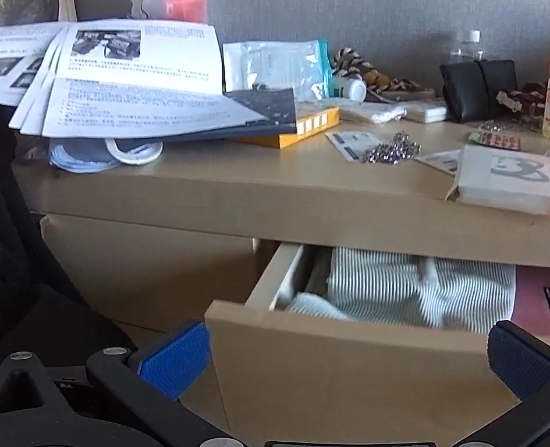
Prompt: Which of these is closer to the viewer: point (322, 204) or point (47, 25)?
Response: Point (322, 204)

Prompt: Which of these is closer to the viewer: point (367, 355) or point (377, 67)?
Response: Point (367, 355)

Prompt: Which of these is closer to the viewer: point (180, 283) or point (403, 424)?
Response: Point (403, 424)

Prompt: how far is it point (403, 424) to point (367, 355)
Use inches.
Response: 2.3 in

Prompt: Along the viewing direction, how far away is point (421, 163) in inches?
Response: 13.7 in

